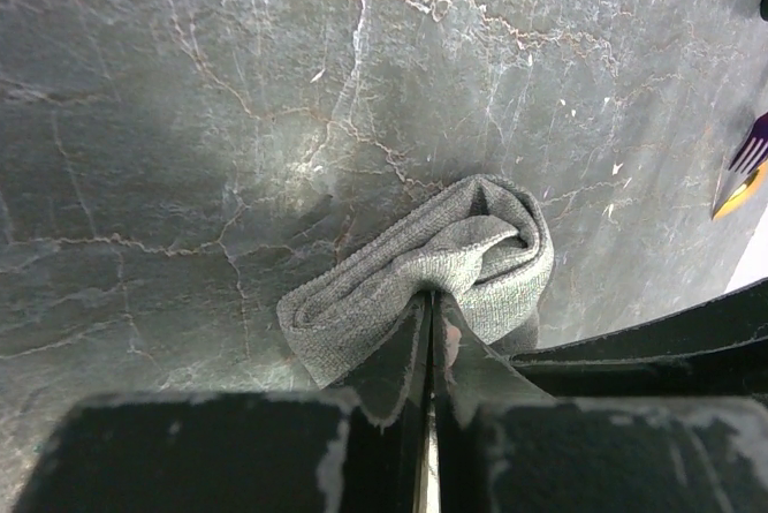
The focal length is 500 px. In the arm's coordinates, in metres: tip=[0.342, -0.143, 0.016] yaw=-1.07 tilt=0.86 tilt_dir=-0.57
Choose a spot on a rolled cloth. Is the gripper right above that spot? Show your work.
Rolled cloth: pixel (448, 254)
Where the gripper would land: (406, 286)
Error right in the picture ≈ -0.001 m
Error up in the picture ≈ 0.019 m
Picture right, in the arm's axes = (cos(yaw), sin(yaw)) = (cos(-1.07), sin(-1.07)) = (0.480, -0.877)
Picture up, in the arm's axes = (-sin(yaw), cos(yaw)) = (0.877, 0.480)
Move = error right × picture right + error up × picture up = -0.001 × (0.480, -0.877) + 0.019 × (0.877, 0.480) = (0.016, 0.010) m
Target = tip + move = (0.342, -0.143) + (0.016, 0.010) = (0.358, -0.133) m
Length of the move = √(0.016² + 0.010²) = 0.019 m
Lined up (within 0.02 m)? 0.019 < 0.02, so yes
